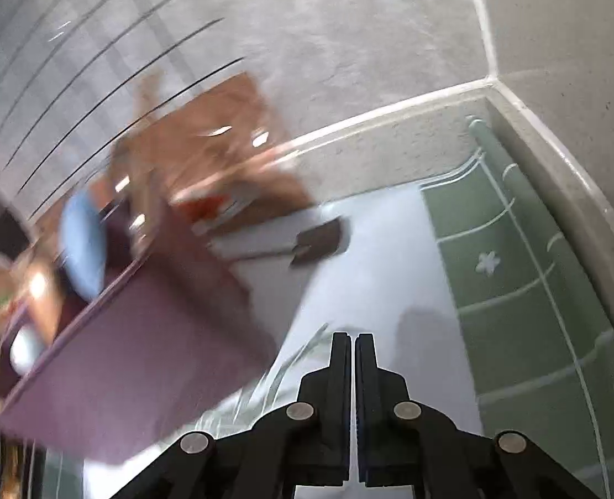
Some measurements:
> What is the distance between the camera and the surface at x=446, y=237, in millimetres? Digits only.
199
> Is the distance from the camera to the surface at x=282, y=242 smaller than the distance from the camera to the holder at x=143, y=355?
No
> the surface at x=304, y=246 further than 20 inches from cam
No
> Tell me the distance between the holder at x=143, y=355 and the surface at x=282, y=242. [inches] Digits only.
5.4
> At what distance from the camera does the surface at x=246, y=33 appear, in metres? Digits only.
0.183
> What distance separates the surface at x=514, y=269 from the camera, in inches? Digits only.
6.2
